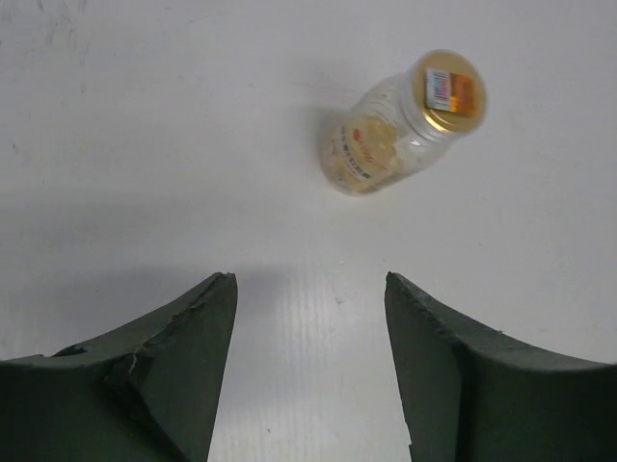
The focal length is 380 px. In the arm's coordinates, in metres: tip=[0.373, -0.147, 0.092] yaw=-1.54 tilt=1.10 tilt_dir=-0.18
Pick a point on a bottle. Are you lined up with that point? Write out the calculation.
Bottle: pixel (406, 122)
Going straight down, the gripper lands at: (264, 287)
Error right in the picture ≈ 0.041 m
Error up in the picture ≈ 0.070 m
Picture right, in the arm's axes = (cos(yaw), sin(yaw)) = (cos(-1.54), sin(-1.54)) = (0.031, -1.000)
Picture up, in the arm's axes = (-sin(yaw), cos(yaw)) = (1.000, 0.031)
Move = error right · picture right + error up · picture up = 0.041 · (0.031, -1.000) + 0.070 · (1.000, 0.031) = (0.071, -0.039) m
Target = tip + move = (0.373, -0.147) + (0.071, -0.039) = (0.444, -0.186) m
Length of the move = √(0.071² + (-0.039)²) = 0.081 m
Lined up (within 0.02 m)? 0.081 ≥ 0.02, so no
